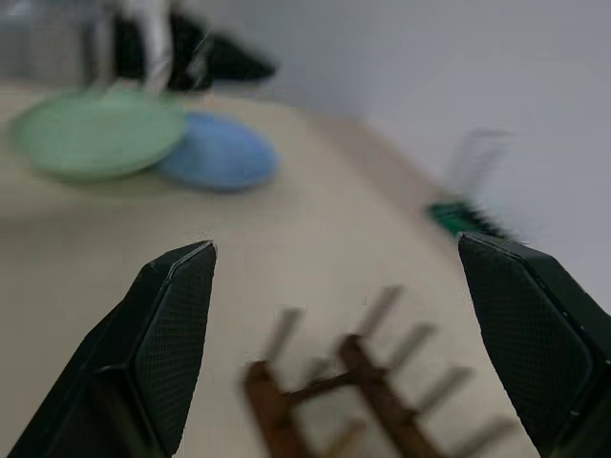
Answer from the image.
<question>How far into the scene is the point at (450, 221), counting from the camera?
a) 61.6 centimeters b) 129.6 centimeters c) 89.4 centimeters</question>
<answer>a</answer>
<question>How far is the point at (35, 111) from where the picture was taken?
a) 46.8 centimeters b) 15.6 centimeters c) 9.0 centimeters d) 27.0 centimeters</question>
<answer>a</answer>
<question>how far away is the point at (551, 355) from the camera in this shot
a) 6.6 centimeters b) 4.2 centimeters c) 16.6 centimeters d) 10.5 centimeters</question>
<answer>a</answer>
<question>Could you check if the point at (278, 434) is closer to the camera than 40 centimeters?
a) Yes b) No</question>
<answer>a</answer>
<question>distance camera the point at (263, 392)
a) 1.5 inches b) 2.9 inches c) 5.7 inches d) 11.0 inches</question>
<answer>d</answer>
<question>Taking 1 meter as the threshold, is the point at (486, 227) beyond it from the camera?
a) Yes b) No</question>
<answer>b</answer>
